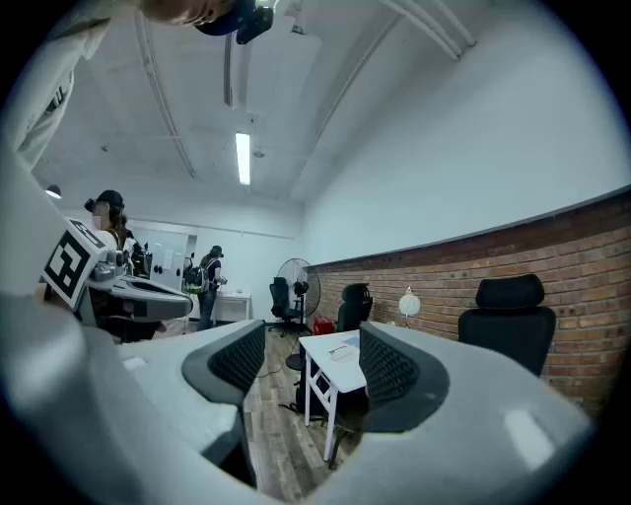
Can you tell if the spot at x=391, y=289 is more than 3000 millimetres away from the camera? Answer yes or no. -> No.
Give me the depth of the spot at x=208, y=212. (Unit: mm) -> 3023
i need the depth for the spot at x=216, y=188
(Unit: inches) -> 123
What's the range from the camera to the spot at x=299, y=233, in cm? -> 375
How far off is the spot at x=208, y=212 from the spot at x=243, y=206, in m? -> 0.83
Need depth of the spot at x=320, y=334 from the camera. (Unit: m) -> 2.08
